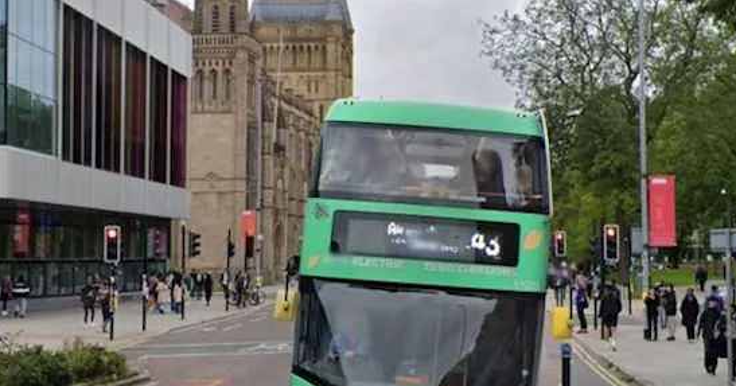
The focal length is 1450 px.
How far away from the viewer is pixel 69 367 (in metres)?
23.8

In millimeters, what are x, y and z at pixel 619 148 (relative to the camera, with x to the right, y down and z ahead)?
(10392, -1850, 60448)

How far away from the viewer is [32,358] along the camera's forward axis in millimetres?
22510

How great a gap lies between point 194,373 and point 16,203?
29.5 m

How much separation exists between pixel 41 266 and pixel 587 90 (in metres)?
25.4

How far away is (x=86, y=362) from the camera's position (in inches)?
996

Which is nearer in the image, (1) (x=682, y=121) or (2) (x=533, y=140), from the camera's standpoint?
(2) (x=533, y=140)

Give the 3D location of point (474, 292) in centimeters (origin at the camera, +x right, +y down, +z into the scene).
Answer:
(99, 93, 1367)

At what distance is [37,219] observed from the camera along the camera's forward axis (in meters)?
63.4

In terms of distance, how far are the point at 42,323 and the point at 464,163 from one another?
1626 inches

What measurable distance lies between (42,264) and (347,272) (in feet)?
174

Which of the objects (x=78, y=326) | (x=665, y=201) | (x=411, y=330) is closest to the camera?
(x=411, y=330)

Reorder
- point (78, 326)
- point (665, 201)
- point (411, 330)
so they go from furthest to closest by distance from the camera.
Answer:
point (78, 326) → point (665, 201) → point (411, 330)

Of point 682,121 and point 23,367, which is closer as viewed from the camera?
point 23,367

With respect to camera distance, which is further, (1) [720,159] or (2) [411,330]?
(1) [720,159]

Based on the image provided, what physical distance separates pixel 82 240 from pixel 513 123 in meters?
58.1

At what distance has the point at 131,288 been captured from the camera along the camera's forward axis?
3083 inches

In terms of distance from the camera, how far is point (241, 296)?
73.8 metres

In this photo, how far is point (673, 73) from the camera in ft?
199

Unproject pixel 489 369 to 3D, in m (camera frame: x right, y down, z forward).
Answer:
(1.11, 1.62, 13.54)

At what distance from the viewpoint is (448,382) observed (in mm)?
13475

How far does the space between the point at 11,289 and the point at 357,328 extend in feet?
147

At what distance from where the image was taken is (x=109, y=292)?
44382 millimetres
